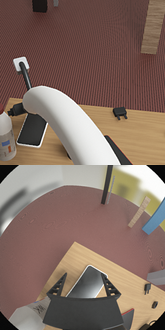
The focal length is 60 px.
Does the gap between the lens and the phone near [87, 284] exceed 400 millimetres? Reply YES or NO. -> NO
Is it the surface at [131, 220] or the surface at [139, 218] that's farther from the camera? -> the surface at [139, 218]
Looking at this photo, would you say the surface at [132, 269] is nearer to the camera than the surface at [35, 249]? Reply YES or NO. -> YES
How far back from the lens is the surface at [34, 238] (millimetres)? -> 1199 millimetres
please estimate depth for the surface at [111, 241]
(in millimetres) -> 1169 millimetres
Compute the depth of the surface at [119, 246] in camera coordinates. (in millimetres) -> 1124 millimetres
